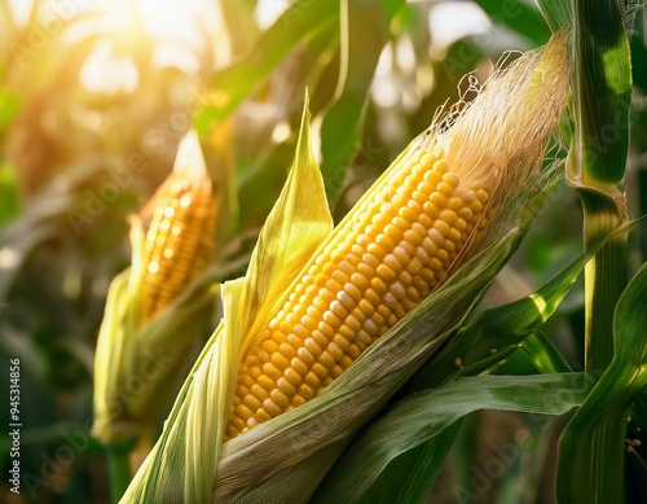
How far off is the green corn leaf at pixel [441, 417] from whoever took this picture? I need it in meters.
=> 0.493 meters.
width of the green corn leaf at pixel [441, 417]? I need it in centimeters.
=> Roughly 4.9 centimeters.
